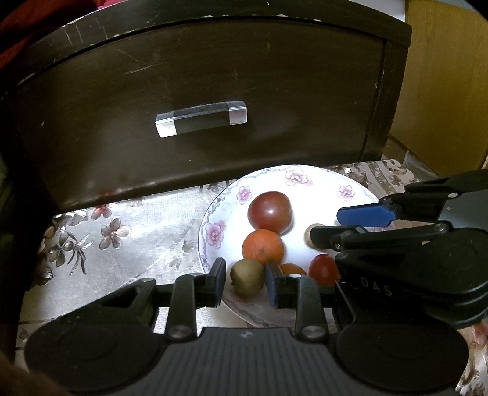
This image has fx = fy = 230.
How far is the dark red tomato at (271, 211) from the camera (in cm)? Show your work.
True span ≈ 3.9 cm
Edges: (249, 206), (292, 216)
Span in the image = √((292 - 249)² + (216 - 206)²) = 44 px
Depth = focal length × true span / span in the image = 230 × 3.9 / 44 = 20.4 cm
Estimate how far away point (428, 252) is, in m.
0.07
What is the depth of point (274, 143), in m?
0.26
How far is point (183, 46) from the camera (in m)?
0.16
